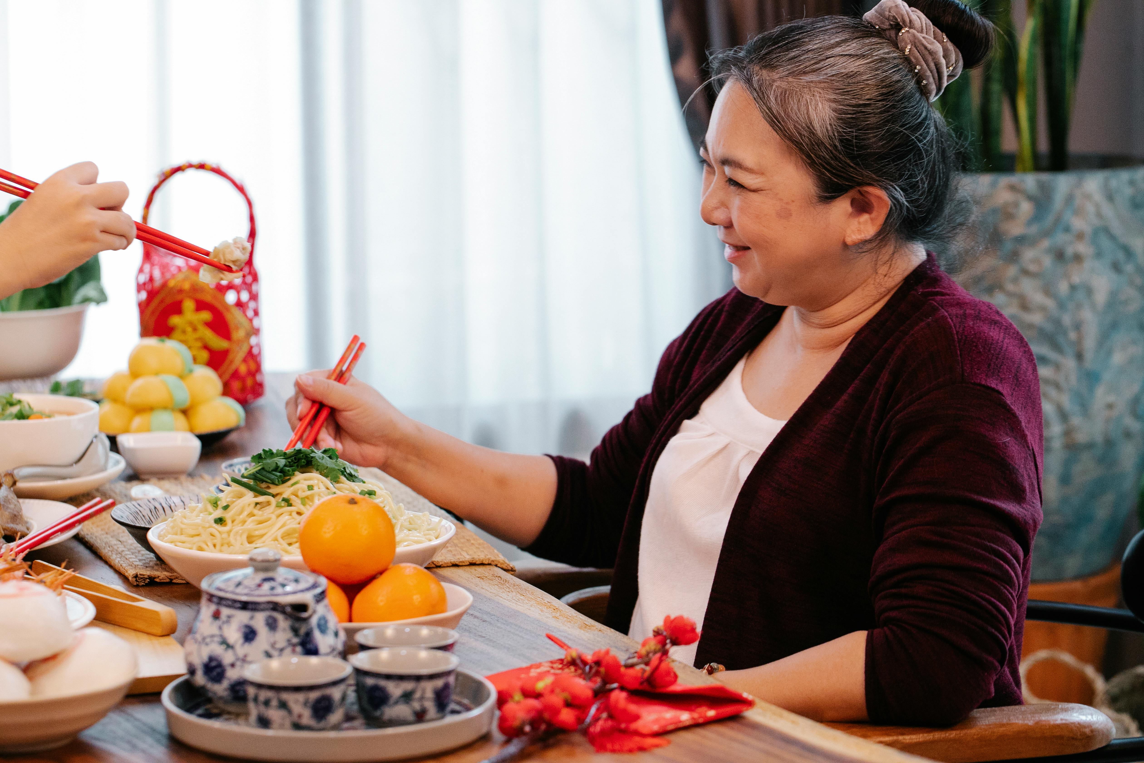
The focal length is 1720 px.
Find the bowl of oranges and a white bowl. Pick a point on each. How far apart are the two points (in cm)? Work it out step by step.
Bowl of oranges: at (373, 570), depth ≈ 121.7 cm
White bowl: at (236, 561), depth ≈ 127.4 cm
Difference across the image ≈ 10.8 cm
Depth difference = 127.4 - 121.7 = 5.7 cm
Total distance = sqrt(difference across the image^2 + depth difference^2) = sqrt(10.8^2 + 5.7^2) = 12.2 cm
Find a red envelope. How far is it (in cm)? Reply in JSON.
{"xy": [648, 705], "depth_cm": 114.0}
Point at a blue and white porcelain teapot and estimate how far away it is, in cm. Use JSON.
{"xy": [256, 623], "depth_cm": 105.8}
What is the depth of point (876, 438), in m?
1.447
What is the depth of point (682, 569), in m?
1.628
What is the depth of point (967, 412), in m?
1.381
